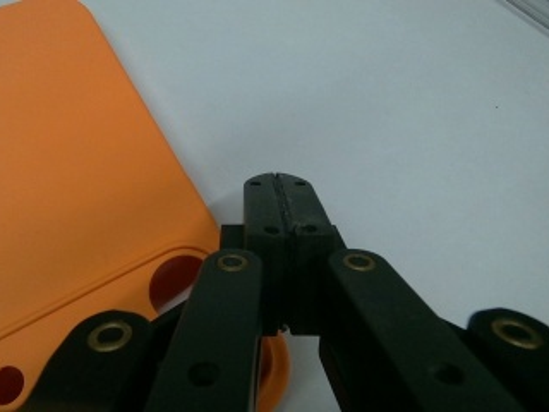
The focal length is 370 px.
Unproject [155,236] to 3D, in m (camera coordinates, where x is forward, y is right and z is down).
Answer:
(0.099, -0.032, 0.008)

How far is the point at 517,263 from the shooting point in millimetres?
127

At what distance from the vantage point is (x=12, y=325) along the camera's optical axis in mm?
85

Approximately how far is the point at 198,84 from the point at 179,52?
0.69 inches

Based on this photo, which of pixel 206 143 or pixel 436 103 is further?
pixel 436 103

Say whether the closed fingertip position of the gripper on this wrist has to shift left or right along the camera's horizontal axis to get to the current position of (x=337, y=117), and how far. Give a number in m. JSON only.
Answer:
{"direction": "right", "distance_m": 0.021}

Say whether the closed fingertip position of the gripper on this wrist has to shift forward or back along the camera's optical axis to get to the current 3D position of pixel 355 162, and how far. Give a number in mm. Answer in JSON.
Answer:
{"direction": "forward", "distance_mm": 21}

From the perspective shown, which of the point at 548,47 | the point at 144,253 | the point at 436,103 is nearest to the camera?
the point at 144,253

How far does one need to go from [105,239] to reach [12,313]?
0.027 m

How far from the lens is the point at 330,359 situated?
2.98 inches

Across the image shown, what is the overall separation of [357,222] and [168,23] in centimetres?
10.7

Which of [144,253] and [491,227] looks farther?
[491,227]

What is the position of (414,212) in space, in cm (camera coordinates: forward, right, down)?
(12.8, 4.7, 0.2)

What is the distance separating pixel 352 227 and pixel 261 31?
0.089 m

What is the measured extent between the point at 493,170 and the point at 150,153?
12.1 centimetres

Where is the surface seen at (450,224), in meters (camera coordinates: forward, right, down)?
(0.129, 0.059, 0.006)

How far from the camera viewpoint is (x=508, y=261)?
0.415 feet

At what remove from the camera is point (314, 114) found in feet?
0.455

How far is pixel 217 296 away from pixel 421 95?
0.412 feet

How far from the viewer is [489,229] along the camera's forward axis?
130mm

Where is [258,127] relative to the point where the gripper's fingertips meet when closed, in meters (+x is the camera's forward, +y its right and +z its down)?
(0.021, -0.008, -0.030)

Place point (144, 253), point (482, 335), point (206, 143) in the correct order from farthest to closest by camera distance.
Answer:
point (206, 143)
point (144, 253)
point (482, 335)

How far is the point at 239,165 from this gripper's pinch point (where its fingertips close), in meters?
0.025

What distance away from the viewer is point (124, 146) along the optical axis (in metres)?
0.109

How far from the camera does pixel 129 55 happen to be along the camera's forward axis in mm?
137

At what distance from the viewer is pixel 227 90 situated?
13.7 cm

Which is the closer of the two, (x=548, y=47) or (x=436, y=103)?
(x=436, y=103)
